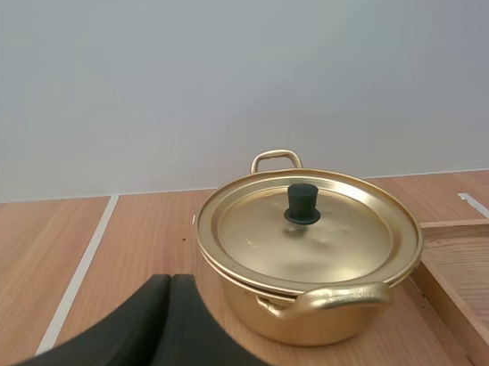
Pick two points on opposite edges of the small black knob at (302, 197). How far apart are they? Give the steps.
Physical size ≈ 3.3 cm
Edge pixels: (302, 183), (302, 224)
Size in the image = 224 - 183 = 41 px
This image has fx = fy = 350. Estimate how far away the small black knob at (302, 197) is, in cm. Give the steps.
Depth = focal length · physical size / size in the image = 350 · 3.3 / 41 = 28.2 cm
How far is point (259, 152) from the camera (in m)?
0.460
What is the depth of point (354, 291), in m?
0.180
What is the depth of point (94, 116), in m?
0.432
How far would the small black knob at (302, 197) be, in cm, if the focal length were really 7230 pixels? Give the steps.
Depth = focal length · physical size / size in the image = 7230 · 3.3 / 41 = 581.9 cm
